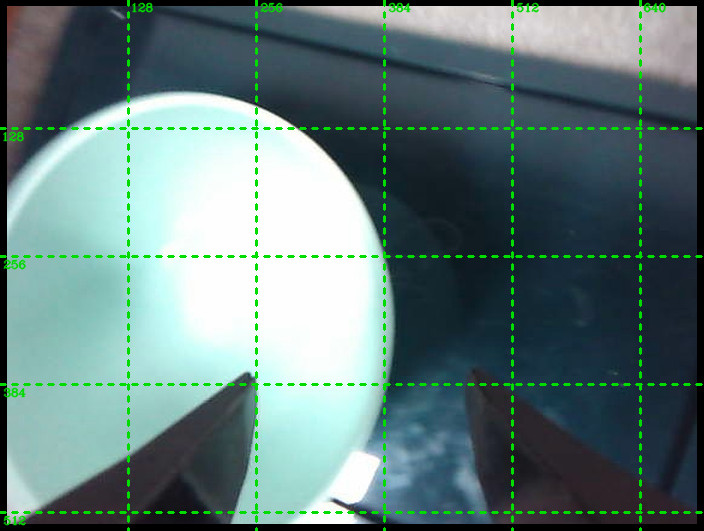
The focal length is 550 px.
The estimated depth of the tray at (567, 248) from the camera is 16.3 centimetres.
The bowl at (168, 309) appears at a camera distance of 19.6 centimetres.
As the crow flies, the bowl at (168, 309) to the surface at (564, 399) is 13.4 centimetres.
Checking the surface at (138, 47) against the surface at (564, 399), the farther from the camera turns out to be the surface at (138, 47).
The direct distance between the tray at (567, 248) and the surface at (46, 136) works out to 20.2 centimetres.
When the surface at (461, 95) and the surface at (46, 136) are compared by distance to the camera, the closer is the surface at (461, 95).
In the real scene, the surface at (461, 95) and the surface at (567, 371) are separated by 9.2 centimetres, point to point.
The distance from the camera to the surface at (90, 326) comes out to 18.2 centimetres.
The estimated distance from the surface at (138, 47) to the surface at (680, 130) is 19.3 centimetres.
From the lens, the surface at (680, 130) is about 15.6 centimetres away.
